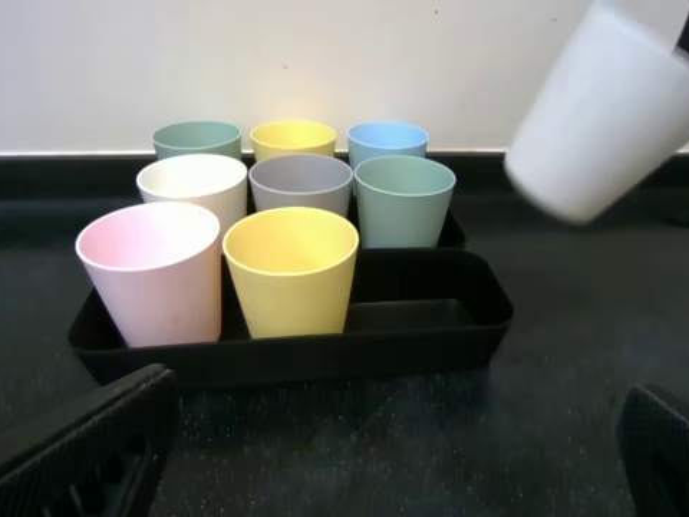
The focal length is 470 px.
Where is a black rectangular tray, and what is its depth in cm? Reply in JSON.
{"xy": [431, 308], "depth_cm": 34.9}
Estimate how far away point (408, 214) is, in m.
0.330
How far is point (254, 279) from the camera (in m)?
0.242
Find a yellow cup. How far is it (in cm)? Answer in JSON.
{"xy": [290, 244], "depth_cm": 30.2}
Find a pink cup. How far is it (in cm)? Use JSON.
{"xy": [147, 249], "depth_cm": 28.3}
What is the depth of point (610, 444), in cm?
26.0
